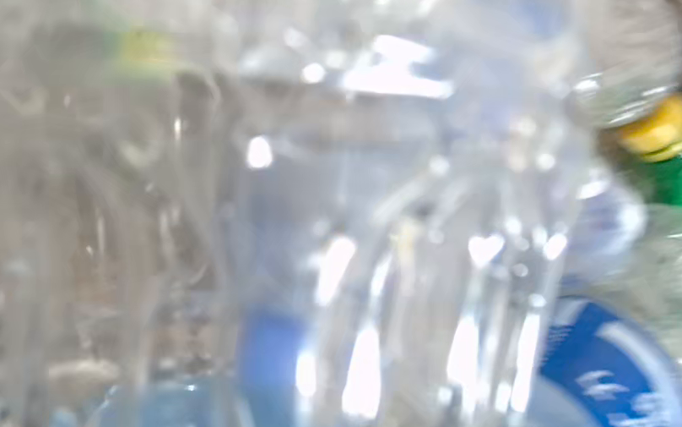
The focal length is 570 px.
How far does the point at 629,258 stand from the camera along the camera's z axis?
277 millimetres

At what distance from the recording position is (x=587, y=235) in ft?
0.82

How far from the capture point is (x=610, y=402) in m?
0.24

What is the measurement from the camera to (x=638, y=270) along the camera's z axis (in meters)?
0.28
